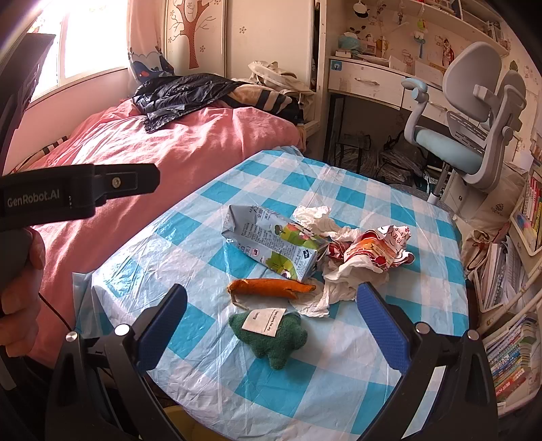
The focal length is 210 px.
As far as I can tell, pixel column 225, row 300 is 20.9 cm from the camera.
The distance between the lens and pixel column 167, row 285 is 21.5 cm.
The range from the camera to pixel column 161, row 252 is 25.2 cm.
Seen from the camera, pixel column 144, row 151 lies at a depth of 40.4 cm.
Measured in 3D, the distance from pixel column 225, row 300 to pixel column 213, row 394 is 10.1 cm.
The range from the camera to pixel column 170, row 128 is 52.7 cm.
